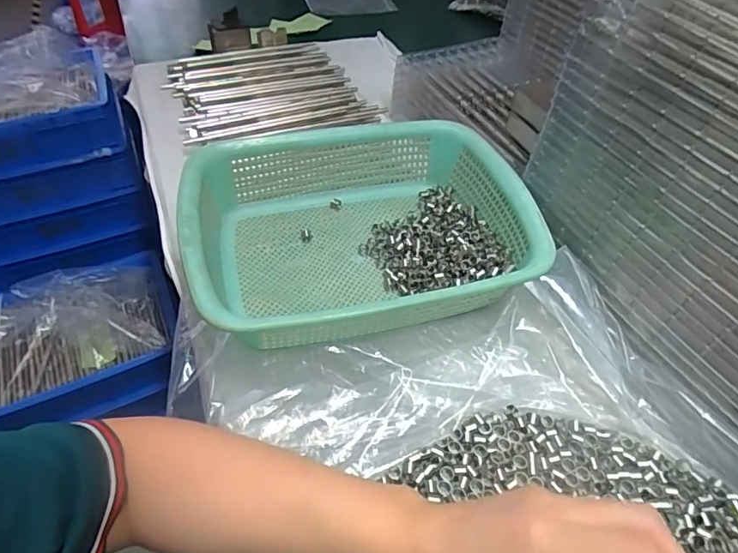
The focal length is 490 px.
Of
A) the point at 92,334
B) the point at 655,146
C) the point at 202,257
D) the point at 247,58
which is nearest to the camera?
the point at 655,146

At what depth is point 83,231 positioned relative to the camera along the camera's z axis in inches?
44.43

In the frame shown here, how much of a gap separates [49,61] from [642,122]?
1.16 m

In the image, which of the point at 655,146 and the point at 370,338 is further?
the point at 370,338

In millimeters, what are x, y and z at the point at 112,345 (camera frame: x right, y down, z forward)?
(-490, 131, 926)

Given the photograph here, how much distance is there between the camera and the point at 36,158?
956 millimetres

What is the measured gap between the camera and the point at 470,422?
36.4 cm

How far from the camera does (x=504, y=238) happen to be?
45.9 cm

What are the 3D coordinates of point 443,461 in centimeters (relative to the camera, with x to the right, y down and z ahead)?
(5.2, 13.0, 34.4)

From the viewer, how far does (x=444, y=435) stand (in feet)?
1.16

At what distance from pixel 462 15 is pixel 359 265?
726 mm

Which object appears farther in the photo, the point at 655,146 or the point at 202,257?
the point at 202,257

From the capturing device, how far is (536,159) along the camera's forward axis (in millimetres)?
435

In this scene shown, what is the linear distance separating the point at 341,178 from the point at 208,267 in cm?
19.8

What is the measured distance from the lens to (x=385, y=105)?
705 mm

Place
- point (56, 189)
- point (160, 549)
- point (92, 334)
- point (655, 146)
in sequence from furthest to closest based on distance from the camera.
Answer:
point (56, 189)
point (92, 334)
point (655, 146)
point (160, 549)

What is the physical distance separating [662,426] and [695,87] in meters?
0.24

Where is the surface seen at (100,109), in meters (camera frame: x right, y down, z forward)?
(-0.542, -0.338, 0.977)

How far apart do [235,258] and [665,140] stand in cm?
36.2

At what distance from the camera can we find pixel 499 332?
400 mm

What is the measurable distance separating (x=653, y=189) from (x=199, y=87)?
0.59 meters

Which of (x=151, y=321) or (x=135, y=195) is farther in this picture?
(x=135, y=195)

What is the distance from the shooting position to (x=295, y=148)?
487mm
